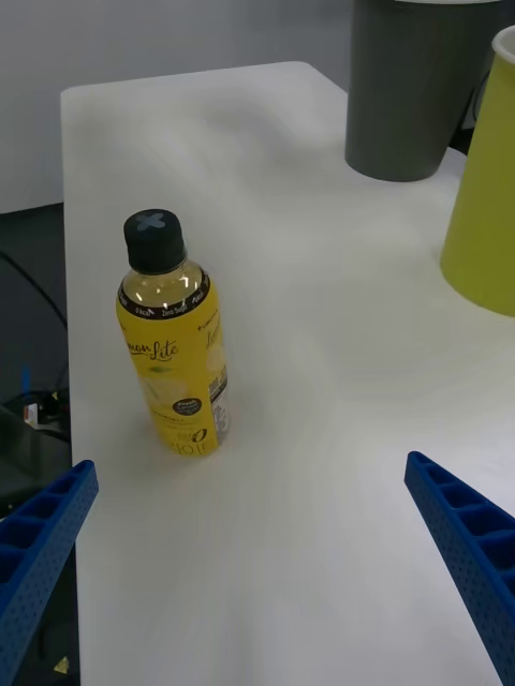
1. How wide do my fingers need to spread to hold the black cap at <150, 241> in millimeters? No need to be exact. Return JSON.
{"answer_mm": 28}
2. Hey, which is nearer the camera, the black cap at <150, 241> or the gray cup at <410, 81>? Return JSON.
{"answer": "black cap"}
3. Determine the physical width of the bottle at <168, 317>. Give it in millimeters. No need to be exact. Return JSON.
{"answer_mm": 58}
